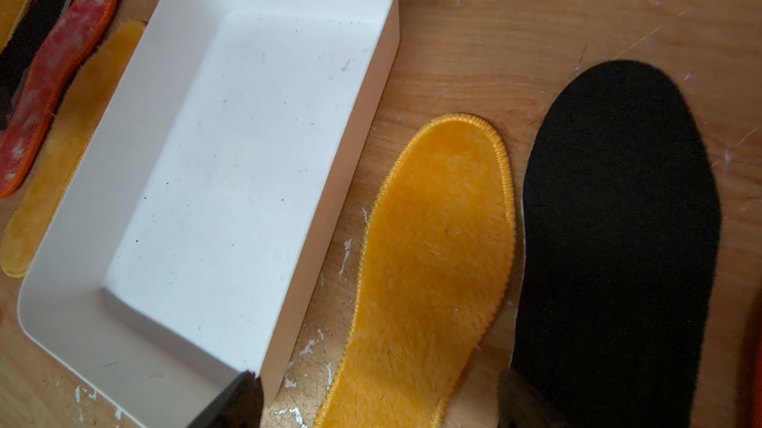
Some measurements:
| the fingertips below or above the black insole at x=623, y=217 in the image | below |
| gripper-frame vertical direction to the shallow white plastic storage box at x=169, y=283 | down |
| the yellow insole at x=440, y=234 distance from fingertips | 0.09m |
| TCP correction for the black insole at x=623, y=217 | right 0.12m and up 0.02m |
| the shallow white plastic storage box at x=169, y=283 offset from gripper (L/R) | left 0.15m |
